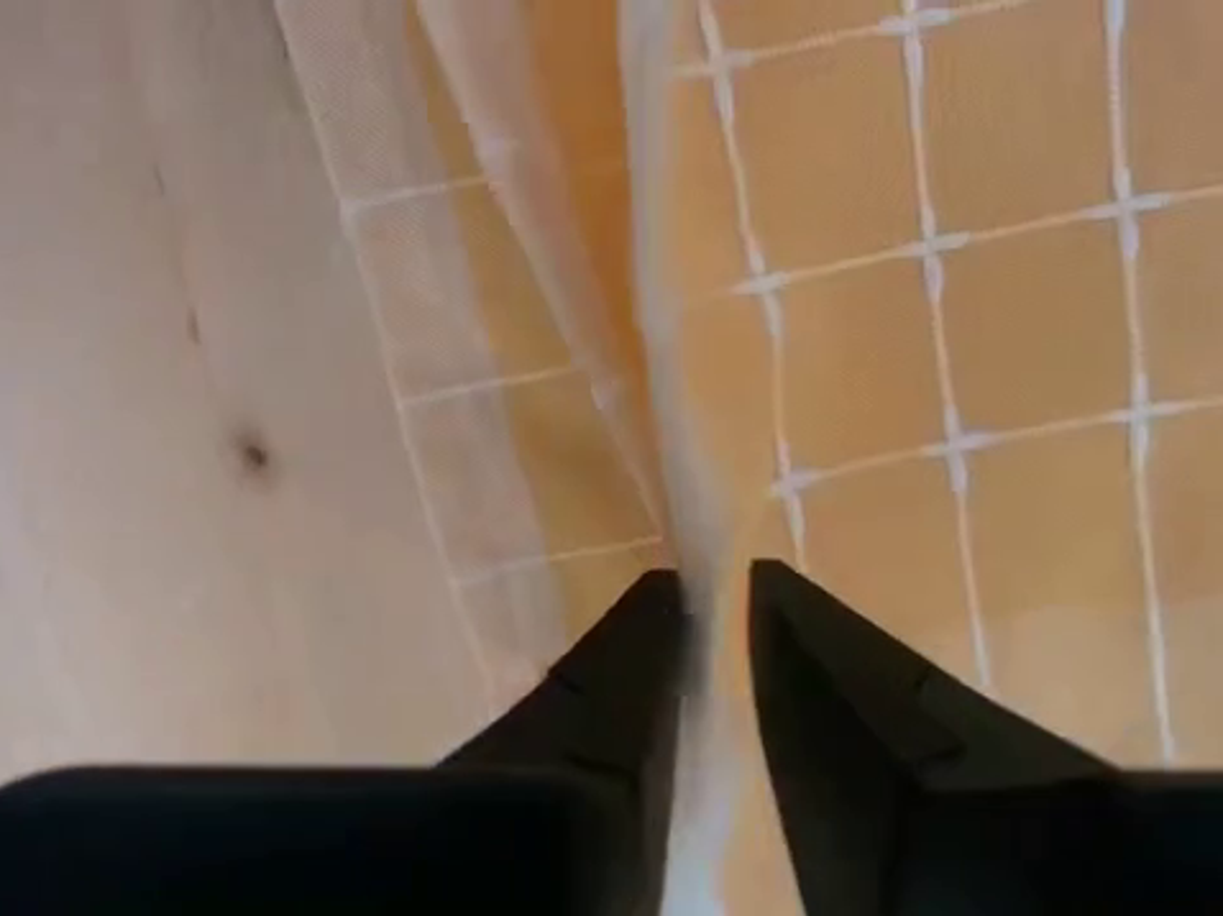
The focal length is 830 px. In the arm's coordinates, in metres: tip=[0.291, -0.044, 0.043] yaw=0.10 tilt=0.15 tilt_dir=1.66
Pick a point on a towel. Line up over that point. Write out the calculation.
Towel: pixel (679, 500)
Spot straight below the gripper: (695, 529)
Error right in the picture ≈ -0.002 m
Error up in the picture ≈ 0.005 m
Picture right, in the arm's axes = (cos(yaw), sin(yaw)) = (cos(0.10), sin(0.10)) = (0.995, 0.100)
Picture up, in the arm's axes = (-sin(yaw), cos(yaw)) = (-0.100, 0.995)
Move = error right × picture right + error up × picture up = -0.002 × (0.995, 0.100) + 0.005 × (-0.100, 0.995) = (-0.002, 0.005) m
Target = tip + move = (0.291, -0.044) + (-0.002, 0.005) = (0.289, -0.039) m
Distance to move = √((-0.002)² + 0.005²) = 0.005 m
Lined up before moving (within 0.02 m)? 0.005 < 0.02, so yes
